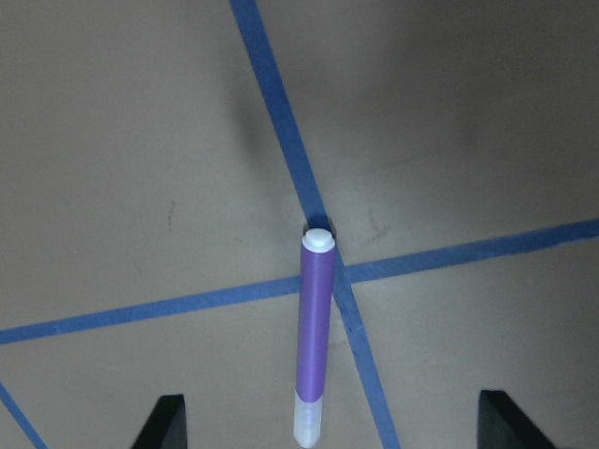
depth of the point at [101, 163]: 22.8 cm
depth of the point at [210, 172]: 22.1 cm
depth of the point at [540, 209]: 20.5 cm
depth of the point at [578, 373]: 23.8 cm
